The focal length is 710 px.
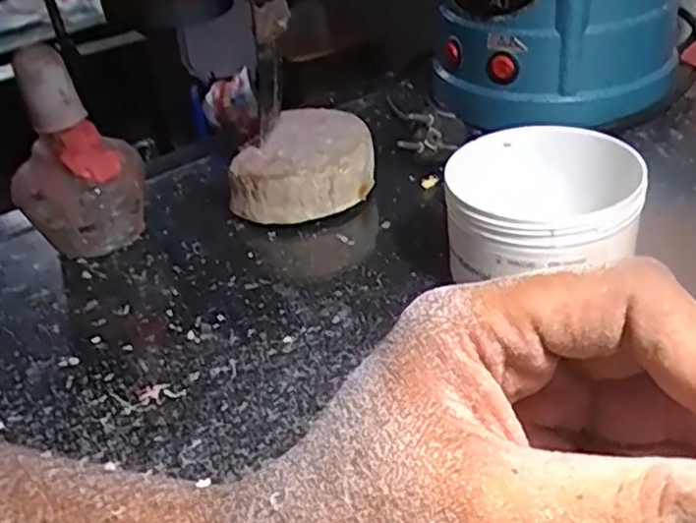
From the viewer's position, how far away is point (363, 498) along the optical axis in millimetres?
156

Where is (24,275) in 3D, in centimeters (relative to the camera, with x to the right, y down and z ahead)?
(-19.9, 0.9, 43.9)

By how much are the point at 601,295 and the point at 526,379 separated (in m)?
0.027

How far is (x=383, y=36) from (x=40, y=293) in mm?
630

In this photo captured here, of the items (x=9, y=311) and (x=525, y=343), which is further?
(x=9, y=311)

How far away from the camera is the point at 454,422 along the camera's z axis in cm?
15.6

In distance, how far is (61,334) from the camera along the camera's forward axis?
1.245ft

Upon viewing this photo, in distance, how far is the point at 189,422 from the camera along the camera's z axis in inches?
12.42

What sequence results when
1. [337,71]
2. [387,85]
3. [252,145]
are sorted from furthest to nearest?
[337,71], [387,85], [252,145]

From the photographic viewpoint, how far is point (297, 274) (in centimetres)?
39.9

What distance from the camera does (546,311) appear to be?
158mm

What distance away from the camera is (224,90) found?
88.5cm

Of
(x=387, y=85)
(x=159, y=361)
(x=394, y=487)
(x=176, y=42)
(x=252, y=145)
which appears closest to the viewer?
(x=394, y=487)

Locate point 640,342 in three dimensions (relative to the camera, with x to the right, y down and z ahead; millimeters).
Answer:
(63, 17, 153)

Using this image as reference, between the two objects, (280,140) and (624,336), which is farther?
(280,140)

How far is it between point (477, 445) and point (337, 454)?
1.29 inches

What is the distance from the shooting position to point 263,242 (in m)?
0.426

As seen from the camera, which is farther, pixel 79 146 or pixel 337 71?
pixel 337 71

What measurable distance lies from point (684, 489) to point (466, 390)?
0.155ft

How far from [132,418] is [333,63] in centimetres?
66.5

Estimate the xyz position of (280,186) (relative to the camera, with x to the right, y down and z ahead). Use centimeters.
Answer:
(-3.9, -4.4, 41.4)

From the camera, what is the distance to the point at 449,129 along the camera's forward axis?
1.501ft

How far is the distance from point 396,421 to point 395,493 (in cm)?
1.6
